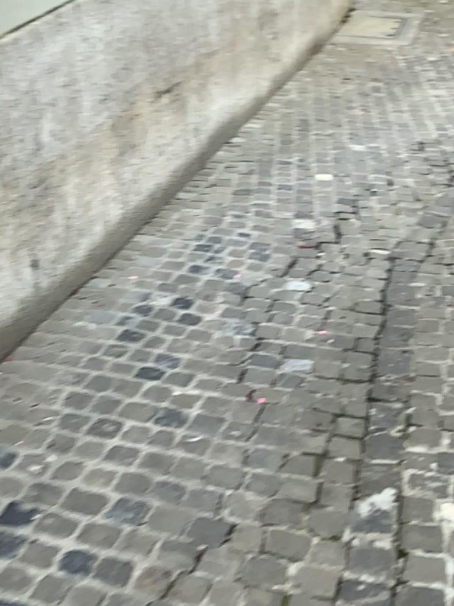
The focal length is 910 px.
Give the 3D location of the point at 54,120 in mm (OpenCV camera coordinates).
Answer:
(-614, -651, 3229)

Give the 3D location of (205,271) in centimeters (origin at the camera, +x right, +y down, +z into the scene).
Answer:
(-9, -13, 371)

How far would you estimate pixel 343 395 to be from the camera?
113 inches

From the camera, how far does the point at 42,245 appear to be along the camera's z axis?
10.6ft

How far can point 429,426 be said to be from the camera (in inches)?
107

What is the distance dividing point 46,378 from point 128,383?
266 mm

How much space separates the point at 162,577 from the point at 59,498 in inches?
15.5

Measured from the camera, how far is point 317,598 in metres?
2.10

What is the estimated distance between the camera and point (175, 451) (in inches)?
102

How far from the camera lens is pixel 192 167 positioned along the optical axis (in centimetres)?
468

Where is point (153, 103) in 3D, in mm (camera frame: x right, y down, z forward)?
(-336, -918, 4156)

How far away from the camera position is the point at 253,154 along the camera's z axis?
16.2 feet

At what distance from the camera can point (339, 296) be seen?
352 centimetres

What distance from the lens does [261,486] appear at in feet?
8.08
